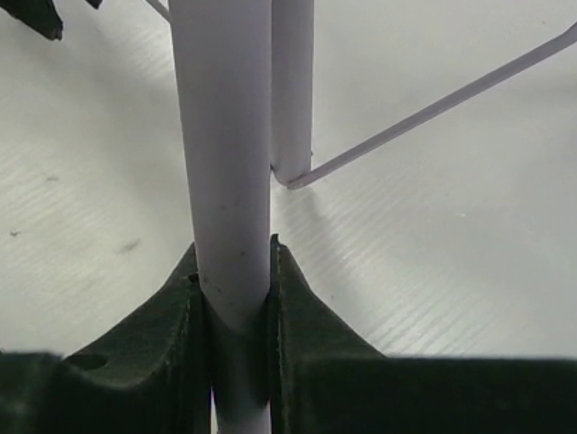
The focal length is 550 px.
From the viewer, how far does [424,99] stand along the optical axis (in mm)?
301

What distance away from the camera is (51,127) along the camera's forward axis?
0.309 m

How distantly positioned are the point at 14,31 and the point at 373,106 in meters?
0.221

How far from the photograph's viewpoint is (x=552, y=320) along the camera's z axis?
0.273m

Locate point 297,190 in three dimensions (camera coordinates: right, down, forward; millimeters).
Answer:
(5, -14, 293)

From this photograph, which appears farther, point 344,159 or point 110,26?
point 110,26

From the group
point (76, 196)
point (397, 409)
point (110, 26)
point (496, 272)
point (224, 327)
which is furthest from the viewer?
point (110, 26)

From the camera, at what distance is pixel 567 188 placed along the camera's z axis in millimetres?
286

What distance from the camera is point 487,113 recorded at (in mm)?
297

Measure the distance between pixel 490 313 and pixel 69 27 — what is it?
0.285 m

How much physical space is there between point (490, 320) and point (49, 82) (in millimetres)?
274

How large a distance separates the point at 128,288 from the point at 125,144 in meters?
0.080

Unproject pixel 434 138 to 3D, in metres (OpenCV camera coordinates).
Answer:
(0.077, -0.042, 0.296)

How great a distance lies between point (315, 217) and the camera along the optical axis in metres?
0.290

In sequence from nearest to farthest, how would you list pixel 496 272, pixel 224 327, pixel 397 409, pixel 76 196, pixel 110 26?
1. pixel 397 409
2. pixel 224 327
3. pixel 496 272
4. pixel 76 196
5. pixel 110 26

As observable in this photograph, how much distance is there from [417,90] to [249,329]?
0.751 feet

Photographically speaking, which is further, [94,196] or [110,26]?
[110,26]

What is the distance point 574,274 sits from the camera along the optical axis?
277 mm

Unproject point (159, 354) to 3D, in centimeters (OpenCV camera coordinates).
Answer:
(-1.8, 1.9, 7.9)

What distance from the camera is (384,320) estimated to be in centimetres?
27.7

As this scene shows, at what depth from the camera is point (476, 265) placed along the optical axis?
0.281 metres

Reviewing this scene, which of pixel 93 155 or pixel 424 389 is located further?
pixel 93 155

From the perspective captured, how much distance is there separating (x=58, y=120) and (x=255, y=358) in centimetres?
25.0
